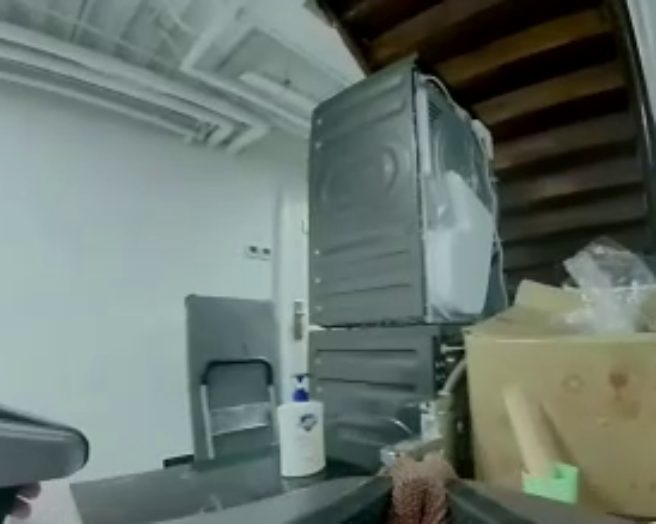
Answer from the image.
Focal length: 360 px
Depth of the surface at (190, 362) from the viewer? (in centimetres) About 220.0 centimetres
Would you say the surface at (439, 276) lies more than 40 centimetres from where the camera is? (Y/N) Y
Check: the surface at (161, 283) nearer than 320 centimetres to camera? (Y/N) Y
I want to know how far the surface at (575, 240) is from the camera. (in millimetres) About 1987 millimetres
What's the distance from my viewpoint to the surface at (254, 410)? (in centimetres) About 238.5 centimetres
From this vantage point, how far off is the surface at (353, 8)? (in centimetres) About 166.6 centimetres
